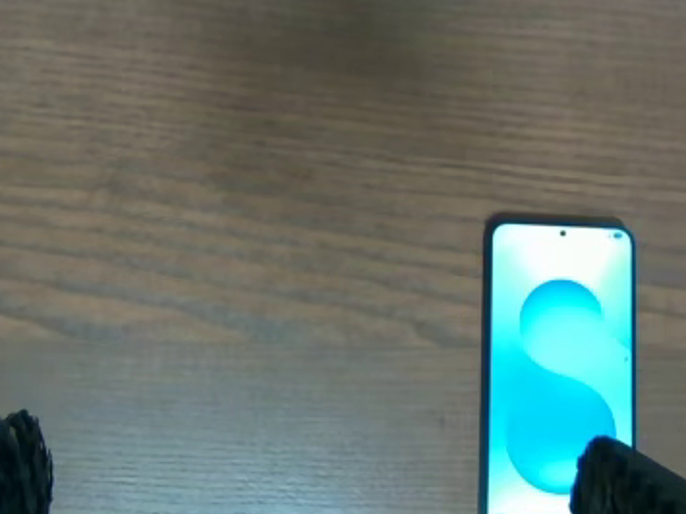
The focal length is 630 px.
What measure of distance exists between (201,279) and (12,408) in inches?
4.04

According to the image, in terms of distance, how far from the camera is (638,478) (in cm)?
8.2

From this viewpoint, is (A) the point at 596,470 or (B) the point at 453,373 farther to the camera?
(B) the point at 453,373

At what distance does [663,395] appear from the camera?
0.324 meters

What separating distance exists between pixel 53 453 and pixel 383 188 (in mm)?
197

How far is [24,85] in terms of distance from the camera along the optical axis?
28.8 centimetres

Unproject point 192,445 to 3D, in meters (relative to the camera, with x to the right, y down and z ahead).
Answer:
(-0.070, 0.087, 0.286)

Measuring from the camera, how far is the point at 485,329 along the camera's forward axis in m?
0.309

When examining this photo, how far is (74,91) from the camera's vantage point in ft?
0.955

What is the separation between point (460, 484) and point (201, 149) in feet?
0.665

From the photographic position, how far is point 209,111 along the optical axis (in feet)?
0.985

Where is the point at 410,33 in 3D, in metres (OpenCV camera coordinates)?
(0.034, -0.113, 0.319)

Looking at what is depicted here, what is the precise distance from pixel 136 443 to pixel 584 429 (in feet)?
0.694

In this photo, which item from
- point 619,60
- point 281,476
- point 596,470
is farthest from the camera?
point 619,60

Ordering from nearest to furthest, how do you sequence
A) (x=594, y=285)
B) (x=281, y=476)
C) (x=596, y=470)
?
(x=596, y=470), (x=281, y=476), (x=594, y=285)

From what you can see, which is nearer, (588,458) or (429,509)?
(588,458)

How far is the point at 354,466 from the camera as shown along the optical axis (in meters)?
0.297

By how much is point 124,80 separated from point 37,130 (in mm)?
47

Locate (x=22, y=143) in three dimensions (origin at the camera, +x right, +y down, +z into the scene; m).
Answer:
(-0.150, -0.053, 0.285)

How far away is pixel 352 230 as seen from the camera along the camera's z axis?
306mm

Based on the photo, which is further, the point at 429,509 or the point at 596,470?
the point at 429,509

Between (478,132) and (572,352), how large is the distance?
118mm

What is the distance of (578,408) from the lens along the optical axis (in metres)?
0.307
